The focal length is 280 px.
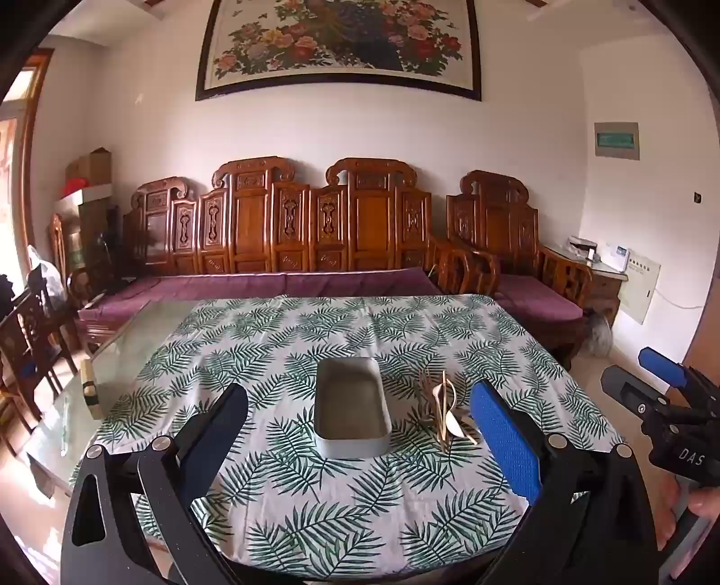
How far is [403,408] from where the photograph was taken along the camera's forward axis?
50.5 centimetres

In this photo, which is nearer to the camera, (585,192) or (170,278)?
(170,278)

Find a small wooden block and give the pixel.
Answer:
(90,387)

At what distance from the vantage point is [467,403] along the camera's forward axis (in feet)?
1.672

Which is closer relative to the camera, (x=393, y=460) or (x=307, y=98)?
(x=393, y=460)

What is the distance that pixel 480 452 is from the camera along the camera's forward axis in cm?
39.9

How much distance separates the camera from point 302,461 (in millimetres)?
388

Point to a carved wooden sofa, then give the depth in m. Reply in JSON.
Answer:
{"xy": [288, 234], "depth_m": 1.508}

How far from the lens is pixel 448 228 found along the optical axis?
1.568 m

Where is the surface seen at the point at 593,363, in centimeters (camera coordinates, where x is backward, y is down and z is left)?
(-136.0, 39.1, -159.4)

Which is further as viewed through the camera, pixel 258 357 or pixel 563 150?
pixel 563 150

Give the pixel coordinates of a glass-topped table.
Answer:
[135, 333]

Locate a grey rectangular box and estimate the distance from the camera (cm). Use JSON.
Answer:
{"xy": [351, 407], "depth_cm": 50.1}

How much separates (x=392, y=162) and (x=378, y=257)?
1.870 feet

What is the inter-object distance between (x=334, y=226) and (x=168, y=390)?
4.086ft

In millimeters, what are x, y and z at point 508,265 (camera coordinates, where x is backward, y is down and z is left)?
(-1617, -267, -972)

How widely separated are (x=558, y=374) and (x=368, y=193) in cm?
131.7

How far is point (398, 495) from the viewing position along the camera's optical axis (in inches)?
13.27

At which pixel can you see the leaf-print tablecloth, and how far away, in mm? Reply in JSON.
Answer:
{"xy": [315, 495], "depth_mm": 333}

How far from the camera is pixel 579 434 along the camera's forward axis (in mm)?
389

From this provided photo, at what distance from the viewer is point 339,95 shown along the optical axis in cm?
127.4

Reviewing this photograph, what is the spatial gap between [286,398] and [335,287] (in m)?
0.860
